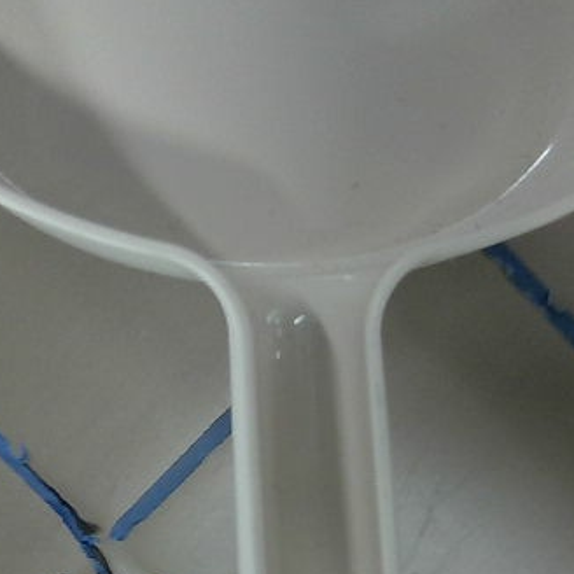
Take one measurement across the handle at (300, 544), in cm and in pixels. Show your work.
Real span ≈ 2.9 cm
Edges: (239, 548), (394, 539)
Span in pixels = sqrt((394 - 239)^2 + (548 - 539)^2) = 155 px
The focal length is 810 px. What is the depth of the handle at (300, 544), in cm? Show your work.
Distance = focal length * real span / span in pixels = 810 * 2.9 / 155 = 15.2 cm
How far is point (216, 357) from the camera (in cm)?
40.1
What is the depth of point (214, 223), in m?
0.237
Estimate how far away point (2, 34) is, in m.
0.232
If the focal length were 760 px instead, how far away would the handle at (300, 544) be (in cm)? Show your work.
Distance = focal length * real span / span in pixels = 760 * 2.9 / 155 = 14.2 cm
